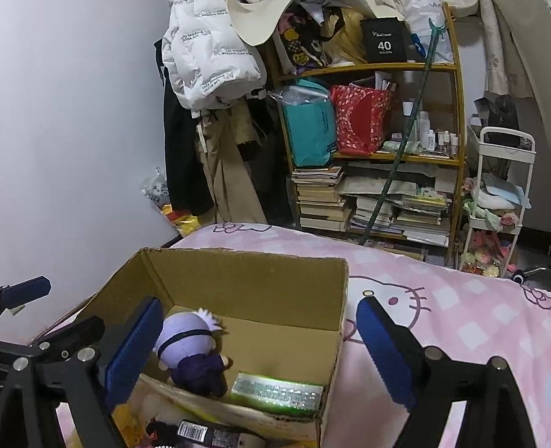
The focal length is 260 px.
Query: What's the distance from my viewpoint to the surface at column 148, row 125?
A) 109.7 cm B) 61.0 cm
Result: A
Query: What's the depth to the surface at column 391, row 158?
A) 157.5 cm B) 45.2 cm C) 24.2 cm D) 84.4 cm
Result: D
Query: Is distance camera to the surface at column 464, row 108 smaller than 30 cm?
A) Yes B) No
Result: B
Query: At what distance from the camera does the surface at column 213, row 345 appear?
A) 42.8 cm B) 26.0 cm
Result: B
Query: Depth estimate for the surface at column 283, row 328, please.
A) 20.6 cm B) 29.4 cm
Result: B
Query: Compute the depth of the surface at column 290, row 298 in camera coordinates.
A) 26.6 cm B) 65.7 cm C) 41.9 cm
Result: A
Query: Is the surface at column 357, row 402 less than 10 cm out from the lens?
A) No B) Yes
Result: A
